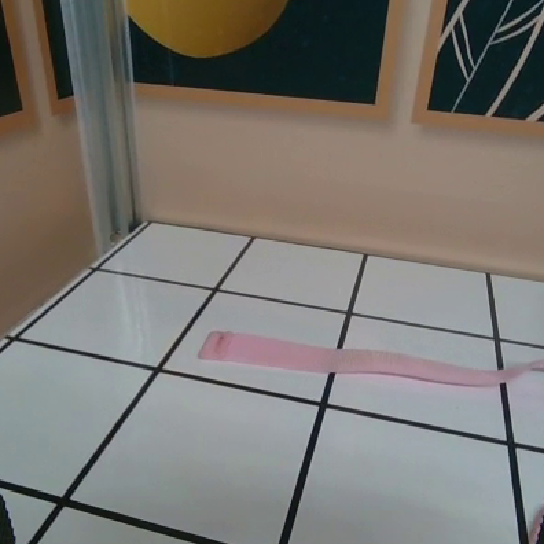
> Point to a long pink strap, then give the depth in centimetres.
(379, 361), 34 cm
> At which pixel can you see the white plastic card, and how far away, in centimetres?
Not in frame
